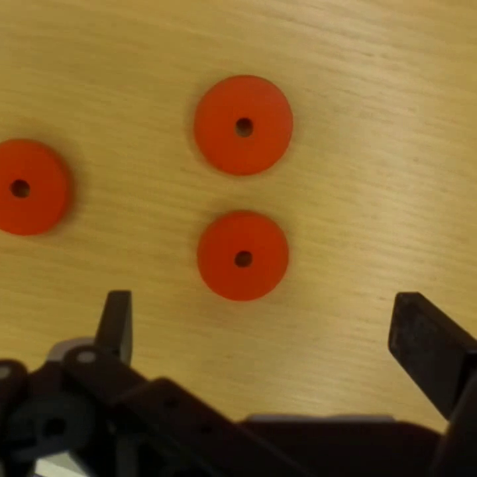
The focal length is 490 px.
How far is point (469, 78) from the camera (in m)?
0.191
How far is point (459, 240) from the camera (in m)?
0.207
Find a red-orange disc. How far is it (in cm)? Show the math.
Location: (244, 114)
Endpoints: (243, 75), (243, 175)
Span in the image = 175 - 75 = 100 px
Real span ≈ 3.7 cm
Distance from the camera = focal length × real span / span in the image = 490 × 3.7 / 100 = 18.1 cm
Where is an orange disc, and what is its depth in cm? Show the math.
Location: (241, 254)
Endpoints: (197, 256), (287, 256)
Span in the image = 287 - 197 = 90 px
Real span ≈ 3.6 cm
Distance from the camera = focal length × real span / span in the image = 490 × 3.6 / 90 = 19.6 cm
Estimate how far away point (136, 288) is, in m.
0.207
